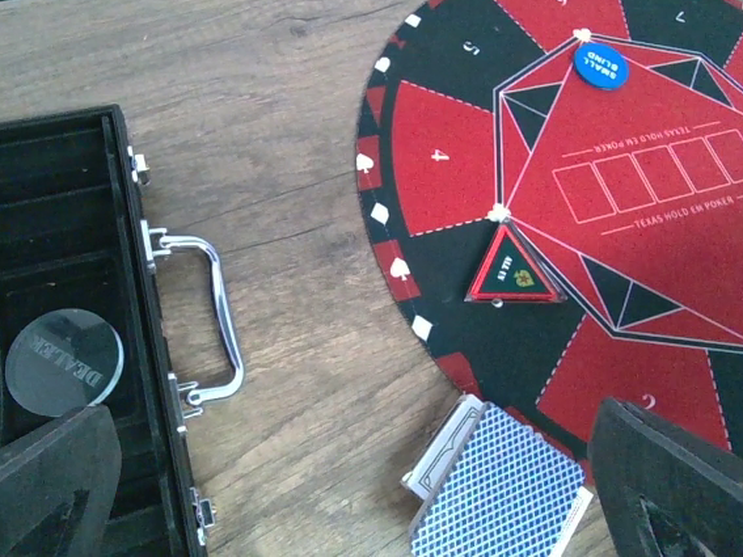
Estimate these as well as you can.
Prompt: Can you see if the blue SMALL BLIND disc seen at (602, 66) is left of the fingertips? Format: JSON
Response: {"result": false}

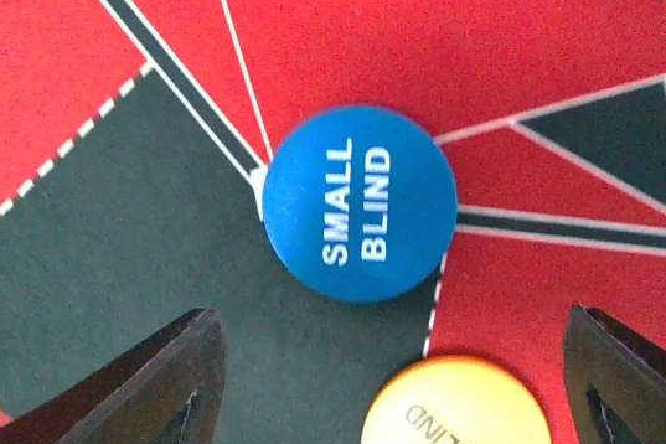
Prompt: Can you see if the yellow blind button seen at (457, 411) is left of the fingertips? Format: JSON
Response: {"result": false}

